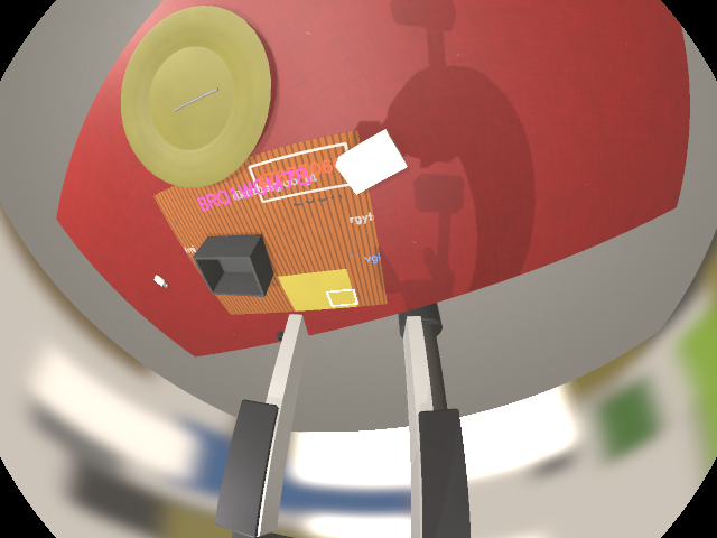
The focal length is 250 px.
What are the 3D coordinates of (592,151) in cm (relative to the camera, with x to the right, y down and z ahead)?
(35.8, -17.9, 23.7)

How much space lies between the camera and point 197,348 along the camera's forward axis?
0.664 meters

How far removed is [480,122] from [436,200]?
0.401 ft

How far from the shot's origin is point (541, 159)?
0.869ft

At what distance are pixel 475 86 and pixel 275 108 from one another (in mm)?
238

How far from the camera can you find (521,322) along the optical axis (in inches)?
66.40

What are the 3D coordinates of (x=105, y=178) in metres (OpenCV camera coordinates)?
(-0.478, -0.171, 0.282)

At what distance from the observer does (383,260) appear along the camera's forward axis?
400mm

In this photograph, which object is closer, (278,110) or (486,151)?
(278,110)

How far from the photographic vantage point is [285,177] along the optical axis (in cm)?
30.8

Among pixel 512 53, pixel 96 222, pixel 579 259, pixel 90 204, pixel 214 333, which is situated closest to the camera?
pixel 512 53

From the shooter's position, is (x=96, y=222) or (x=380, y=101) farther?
(x=96, y=222)

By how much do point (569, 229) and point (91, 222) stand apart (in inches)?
39.54

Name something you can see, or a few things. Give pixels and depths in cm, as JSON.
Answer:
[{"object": "plate", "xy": [186, 75], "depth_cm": 19.7}, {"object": "bin", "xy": [235, 270], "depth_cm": 42.1}, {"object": "block", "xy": [371, 161], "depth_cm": 25.8}]

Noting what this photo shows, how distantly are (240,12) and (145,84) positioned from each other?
0.544ft

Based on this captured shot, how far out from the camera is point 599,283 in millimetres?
1378

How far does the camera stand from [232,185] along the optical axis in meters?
0.314

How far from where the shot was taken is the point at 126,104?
0.194m
